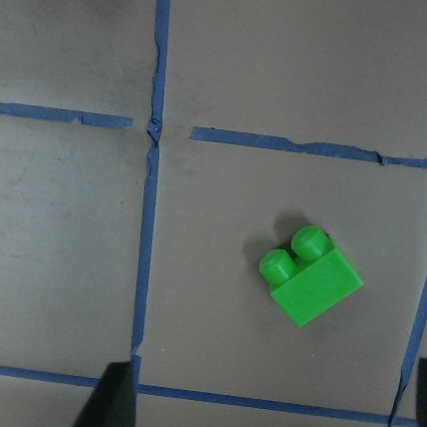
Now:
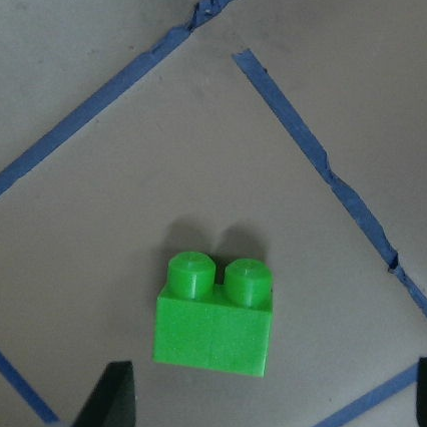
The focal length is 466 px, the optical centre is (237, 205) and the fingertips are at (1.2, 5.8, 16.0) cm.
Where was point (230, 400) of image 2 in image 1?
[363, 311]
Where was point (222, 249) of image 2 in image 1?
[280, 238]
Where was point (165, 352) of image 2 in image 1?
[300, 317]
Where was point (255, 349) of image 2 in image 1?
[345, 274]
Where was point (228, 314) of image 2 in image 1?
[313, 269]
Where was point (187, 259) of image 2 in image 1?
[267, 260]
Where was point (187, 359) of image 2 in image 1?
[315, 311]
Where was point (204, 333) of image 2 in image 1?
[310, 290]
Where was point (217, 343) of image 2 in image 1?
[322, 289]
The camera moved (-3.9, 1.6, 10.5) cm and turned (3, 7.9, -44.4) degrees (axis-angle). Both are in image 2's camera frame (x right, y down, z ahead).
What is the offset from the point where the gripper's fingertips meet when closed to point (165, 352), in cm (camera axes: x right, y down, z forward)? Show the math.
In image 1: (300, 317)
Lens distortion: small
With the camera's turn undone = (300, 317) rotated by (-3, -7.9, 44.4) degrees = (135, 330)
Disparity in x = 135 - 165 = -30 px
Pixels from centre = 135 - 237 = -102 px
Depth = (focal length * move right - pixels from centre * move ahead) / disparity = (466 * (-3.9) - (-102) * 10.5) / (-30) = (-1817.4 - (-1071)) / (-30) = -746.4 / (-30) = 24.9 cm
Right of the camera = (x - centre x) * depth / focal length = (165 - 237) * 24.9 / 466 = -3.8 cm
Down from the camera = (y - centre y) * depth / focal length = (352 - 205) * 24.9 / 466 = 7.9 cm
Offset = (right, down, depth) - fingertips = (-3.8, 7.9, 24.9) - (1.2, 5.8, 16.0) = (-5.0, 2.1, 8.9) cm
If I closed now, would that point be between the fingertips? no
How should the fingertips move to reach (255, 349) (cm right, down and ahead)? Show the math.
In image 1: (345, 274)
Lens distortion: small
With the camera's turn undone = (345, 274) rotated by (-3, -7.9, 44.4) degrees = (199, 328)
Disparity in x = 199 - 255 = -56 px
Pixels from centre = 199 - 237 = -38 px
Depth = (focal length * move right - pixels from centre * move ahead) / disparity = (466 * (-3.9) - (-38) * 10.5) / (-56) = (-1817.4 - (-399)) / (-56) = -1418.4 / (-56) = 25.3 cm
Right of the camera = (x - centre x) * depth / focal length = (255 - 237) * 25.3 / 466 = 1.0 cm
Down from the camera = (y - centre y) * depth / focal length = (349 - 205) * 25.3 / 466 = 7.8 cm
Offset = (right, down, depth) - fingertips = (1.0, 7.8, 25.3) - (1.2, 5.8, 16.0) = (-0.2, 2.0, 9.3) cm
If I closed now, would that point be between the fingertips? no
